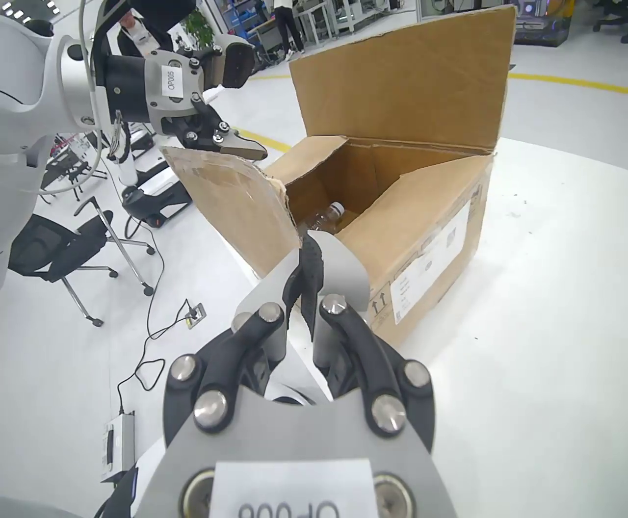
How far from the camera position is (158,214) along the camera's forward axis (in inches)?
82.11

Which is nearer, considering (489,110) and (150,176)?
(489,110)

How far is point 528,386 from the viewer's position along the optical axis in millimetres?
227

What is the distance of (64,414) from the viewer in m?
1.208

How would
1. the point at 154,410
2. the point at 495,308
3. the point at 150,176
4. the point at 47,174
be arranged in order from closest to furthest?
the point at 495,308 < the point at 154,410 < the point at 150,176 < the point at 47,174

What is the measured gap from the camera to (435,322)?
31.0cm

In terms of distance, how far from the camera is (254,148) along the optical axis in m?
0.243

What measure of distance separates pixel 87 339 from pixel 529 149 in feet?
7.819

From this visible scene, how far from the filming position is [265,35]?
14.447 feet

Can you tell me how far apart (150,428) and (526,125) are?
254.9 cm

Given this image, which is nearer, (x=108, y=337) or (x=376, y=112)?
(x=376, y=112)

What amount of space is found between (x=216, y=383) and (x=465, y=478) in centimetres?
29.6

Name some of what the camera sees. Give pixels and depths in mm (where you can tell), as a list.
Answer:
- black chair [59, 245]: 1237 mm
- clear bottle [328, 216]
- cable [157, 339]

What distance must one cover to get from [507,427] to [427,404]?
267mm

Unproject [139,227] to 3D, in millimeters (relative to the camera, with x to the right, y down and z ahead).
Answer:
(-1641, -199, 2284)

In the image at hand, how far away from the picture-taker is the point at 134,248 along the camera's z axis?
6.737 feet

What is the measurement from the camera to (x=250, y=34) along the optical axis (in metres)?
4.444

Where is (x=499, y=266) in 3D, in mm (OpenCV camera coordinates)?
(278, 27, 321)
